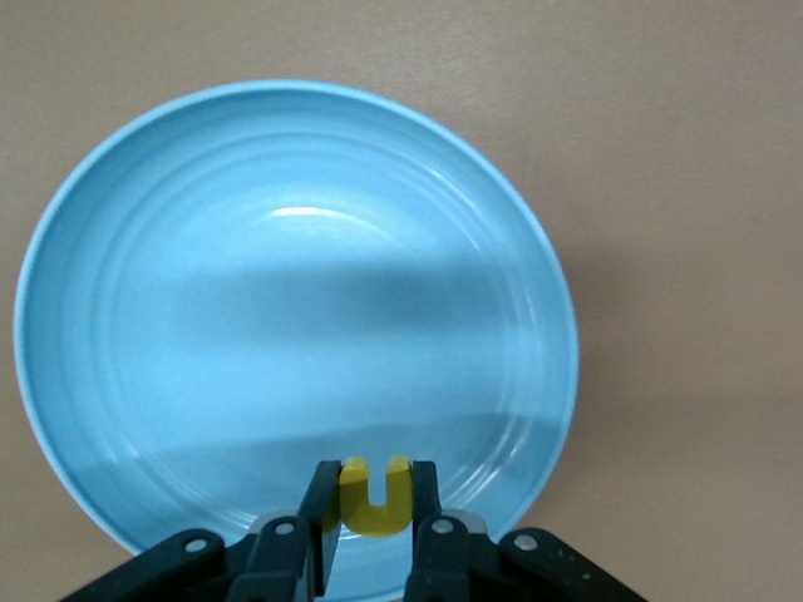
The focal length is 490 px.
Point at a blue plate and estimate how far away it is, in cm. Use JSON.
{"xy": [282, 276], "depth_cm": 18.3}
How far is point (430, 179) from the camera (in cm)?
16.9
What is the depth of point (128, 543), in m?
0.184
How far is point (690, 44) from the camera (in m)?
0.169
